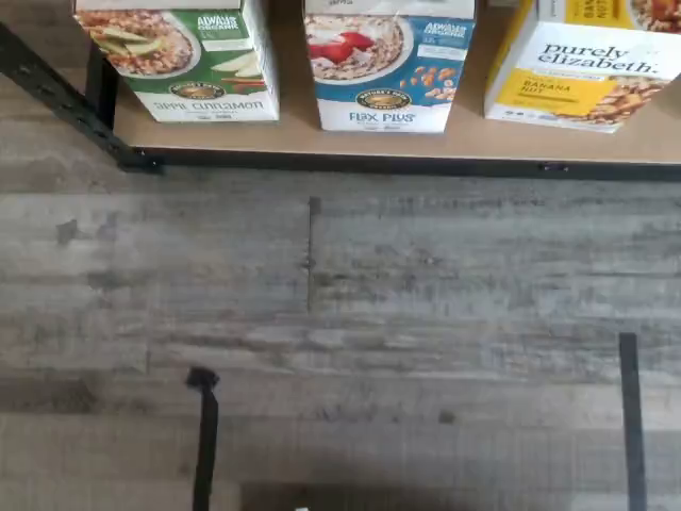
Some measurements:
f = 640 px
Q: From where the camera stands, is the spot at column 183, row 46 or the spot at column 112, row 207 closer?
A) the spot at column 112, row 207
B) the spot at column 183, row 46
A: B
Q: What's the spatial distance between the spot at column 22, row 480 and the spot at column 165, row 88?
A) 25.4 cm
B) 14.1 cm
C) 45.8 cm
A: C
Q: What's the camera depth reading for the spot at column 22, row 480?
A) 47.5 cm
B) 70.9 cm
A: B
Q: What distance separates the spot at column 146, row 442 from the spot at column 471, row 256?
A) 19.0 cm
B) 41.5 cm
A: B
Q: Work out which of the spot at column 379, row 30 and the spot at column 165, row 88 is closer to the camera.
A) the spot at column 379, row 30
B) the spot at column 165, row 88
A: A
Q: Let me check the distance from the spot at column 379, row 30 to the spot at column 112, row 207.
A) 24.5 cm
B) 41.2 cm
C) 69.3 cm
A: B
